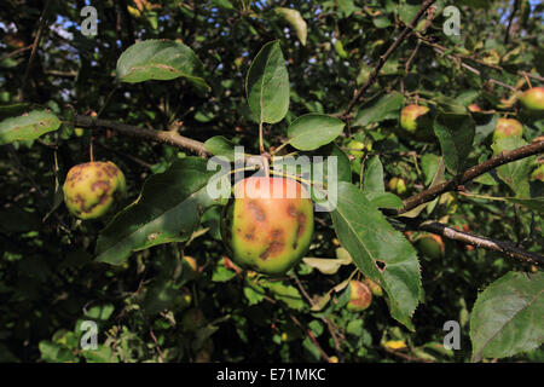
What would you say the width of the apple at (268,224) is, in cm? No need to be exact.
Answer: 6
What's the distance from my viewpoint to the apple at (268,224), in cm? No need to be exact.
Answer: 26
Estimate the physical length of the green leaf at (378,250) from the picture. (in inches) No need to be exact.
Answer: 4
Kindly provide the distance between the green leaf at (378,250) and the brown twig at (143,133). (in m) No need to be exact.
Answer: 0.18
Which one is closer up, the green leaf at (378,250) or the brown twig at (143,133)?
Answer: green leaf
